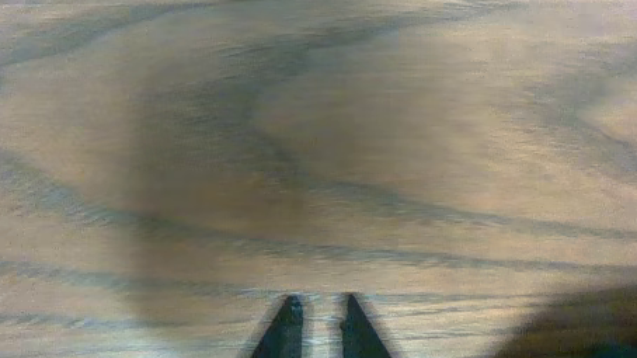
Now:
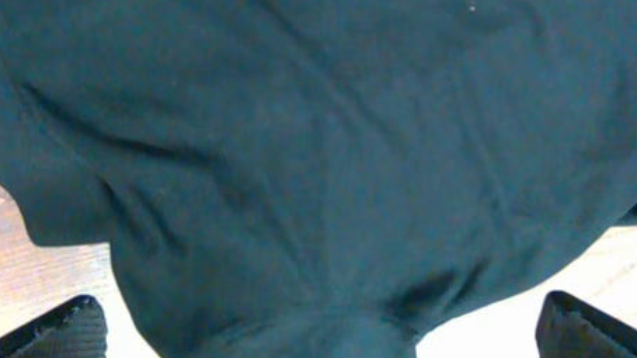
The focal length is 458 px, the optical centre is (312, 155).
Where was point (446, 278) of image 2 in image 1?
out of view
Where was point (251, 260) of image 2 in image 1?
out of view
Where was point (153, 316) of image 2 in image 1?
out of view
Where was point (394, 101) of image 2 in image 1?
out of view
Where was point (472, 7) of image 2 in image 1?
out of view
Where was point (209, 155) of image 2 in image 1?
out of view
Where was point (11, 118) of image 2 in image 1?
out of view
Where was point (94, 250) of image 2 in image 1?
out of view
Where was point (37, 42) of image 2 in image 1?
out of view
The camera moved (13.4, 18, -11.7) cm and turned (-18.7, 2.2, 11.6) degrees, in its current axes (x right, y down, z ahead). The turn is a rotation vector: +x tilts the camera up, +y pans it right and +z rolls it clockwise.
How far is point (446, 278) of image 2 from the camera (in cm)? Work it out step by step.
In image 1: out of view, so can't triangulate
Estimated depth ≈ 35.2 cm
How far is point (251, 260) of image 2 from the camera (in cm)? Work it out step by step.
In image 1: out of view, so can't triangulate
Estimated depth ≈ 32.5 cm
